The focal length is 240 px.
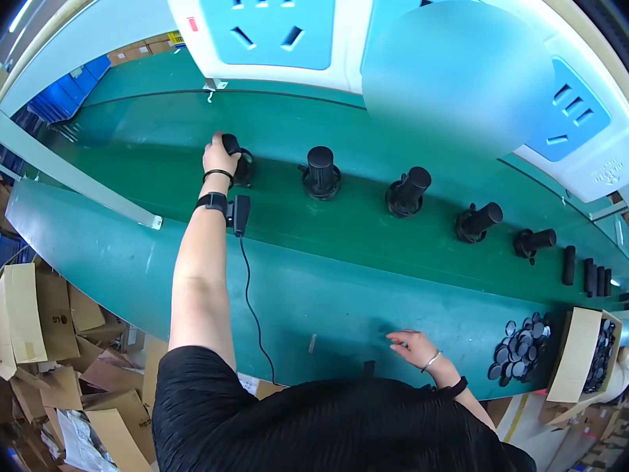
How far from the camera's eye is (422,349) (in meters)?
0.41

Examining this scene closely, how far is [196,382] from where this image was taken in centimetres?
16.4

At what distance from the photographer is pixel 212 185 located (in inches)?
15.74

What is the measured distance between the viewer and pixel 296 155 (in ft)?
2.15

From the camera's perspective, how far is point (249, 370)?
53.3cm

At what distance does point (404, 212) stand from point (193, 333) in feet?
1.74

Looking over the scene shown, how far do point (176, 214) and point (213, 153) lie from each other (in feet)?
0.97

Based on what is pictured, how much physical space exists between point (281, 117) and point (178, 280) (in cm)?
61.5

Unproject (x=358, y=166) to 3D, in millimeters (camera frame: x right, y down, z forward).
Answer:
(125, -199, 668)

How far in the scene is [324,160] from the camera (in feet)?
1.62

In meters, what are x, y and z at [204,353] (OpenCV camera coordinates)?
(-0.110, 0.116, 0.204)

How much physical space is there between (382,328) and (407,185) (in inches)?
13.83

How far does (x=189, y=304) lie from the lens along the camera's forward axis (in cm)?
24.7

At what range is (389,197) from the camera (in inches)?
23.47

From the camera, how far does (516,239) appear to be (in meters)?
0.61

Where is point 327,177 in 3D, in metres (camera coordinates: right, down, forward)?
(0.032, -0.142, 0.574)

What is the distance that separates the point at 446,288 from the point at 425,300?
0.08 metres

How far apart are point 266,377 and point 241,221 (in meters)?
0.40
